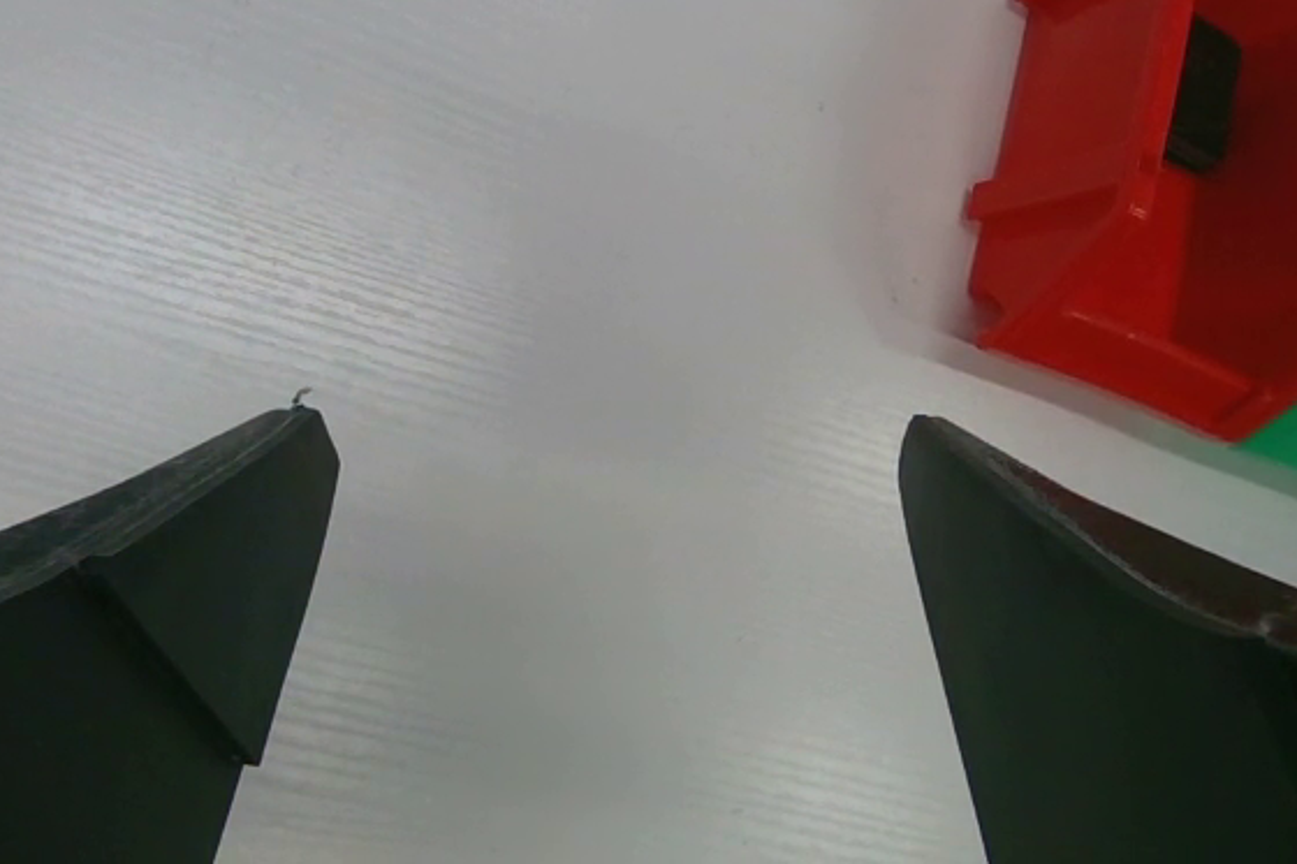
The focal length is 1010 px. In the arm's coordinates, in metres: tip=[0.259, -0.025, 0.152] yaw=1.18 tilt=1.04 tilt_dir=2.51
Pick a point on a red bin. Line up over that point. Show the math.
Red bin: pixel (1184, 209)
Going straight down, the gripper lands at: (437, 427)
Gap right in the picture ≈ 0.296 m
Gap up in the picture ≈ 0.088 m
Picture right, in the arm's axes = (cos(yaw), sin(yaw)) = (cos(1.18), sin(1.18)) = (0.381, 0.925)
Picture up, in the arm's axes = (-sin(yaw), cos(yaw)) = (-0.925, 0.381)
Move = gap right × picture right + gap up × picture up = 0.296 × (0.381, 0.925) + 0.088 × (-0.925, 0.381) = (0.031, 0.307) m
Target = tip + move = (0.259, -0.025) + (0.031, 0.307) = (0.290, 0.282) m
Length of the move = √(0.031² + 0.307²) = 0.309 m
Lined up before moving (within 0.02 m)? 0.309 ≥ 0.02, so no
